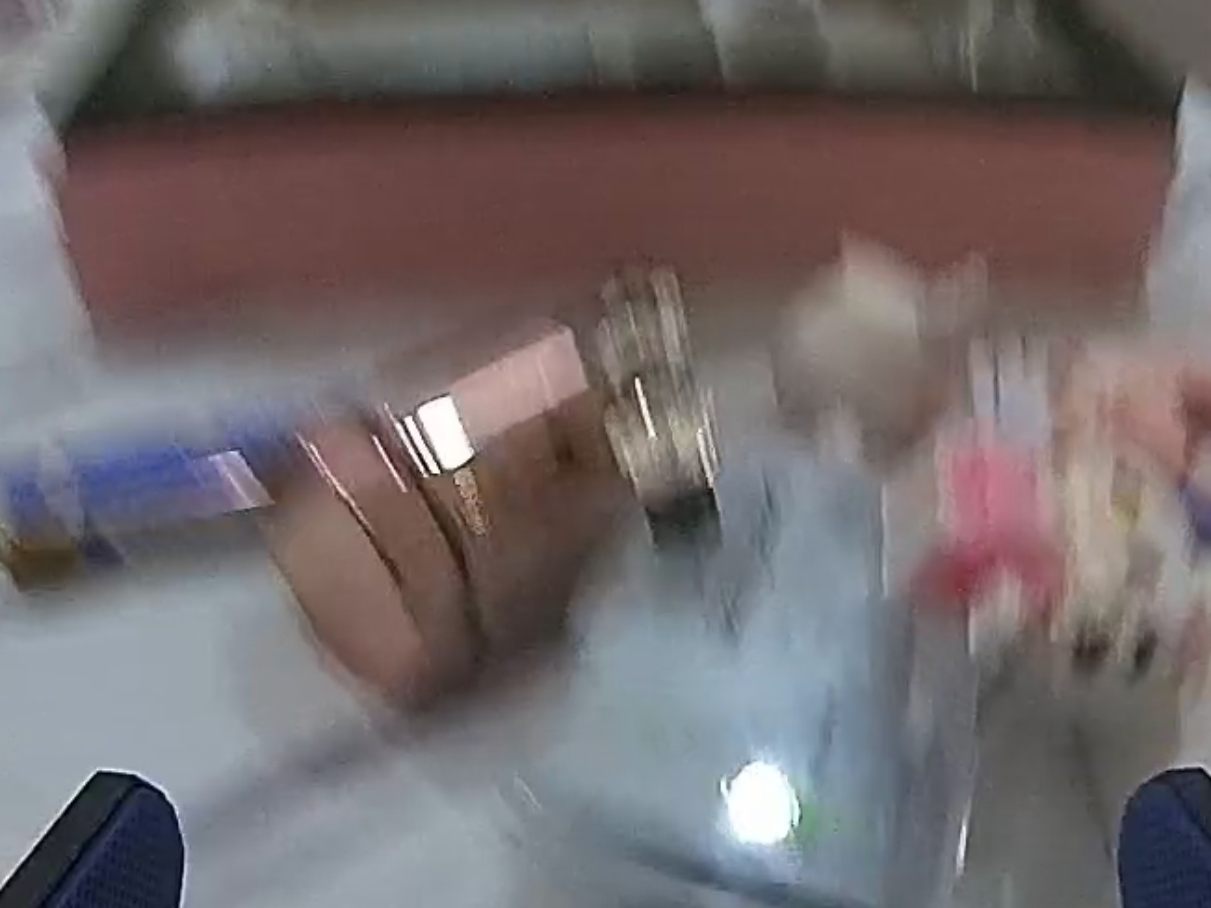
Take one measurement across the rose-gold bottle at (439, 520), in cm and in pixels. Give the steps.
Physical size ≈ 7.2 cm
Endpoints: (296, 598), (698, 380)
Size in pixels = sqrt((698 - 296)^2 + (598 - 380)^2) = 457 px
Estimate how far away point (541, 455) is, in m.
0.17
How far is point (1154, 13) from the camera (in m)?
1.48
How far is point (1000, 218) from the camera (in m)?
0.27
